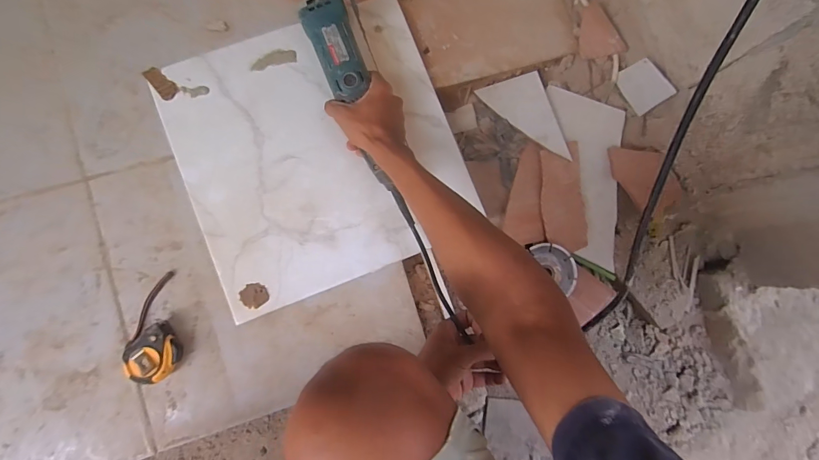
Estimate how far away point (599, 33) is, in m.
0.64
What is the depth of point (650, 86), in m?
0.60
